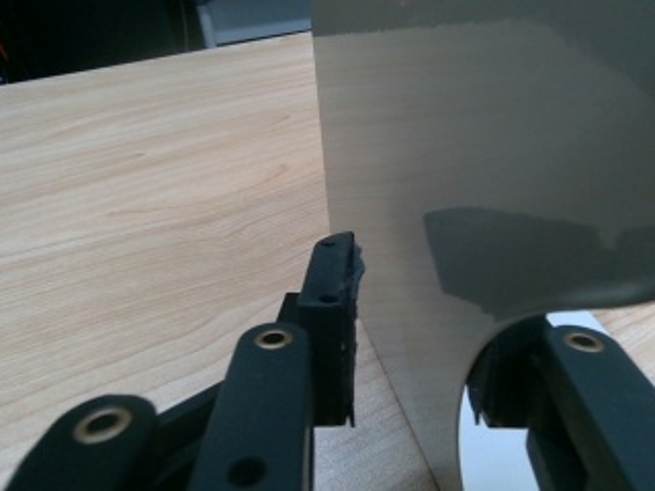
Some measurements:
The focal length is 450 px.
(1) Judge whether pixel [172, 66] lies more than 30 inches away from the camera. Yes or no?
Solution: no
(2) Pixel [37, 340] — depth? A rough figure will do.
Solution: 18 centimetres
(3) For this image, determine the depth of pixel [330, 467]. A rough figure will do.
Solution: 13 centimetres
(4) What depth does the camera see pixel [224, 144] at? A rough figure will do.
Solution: 29 centimetres
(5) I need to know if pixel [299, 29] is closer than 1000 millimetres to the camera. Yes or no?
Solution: no
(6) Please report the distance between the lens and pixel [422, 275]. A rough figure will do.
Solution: 9 centimetres
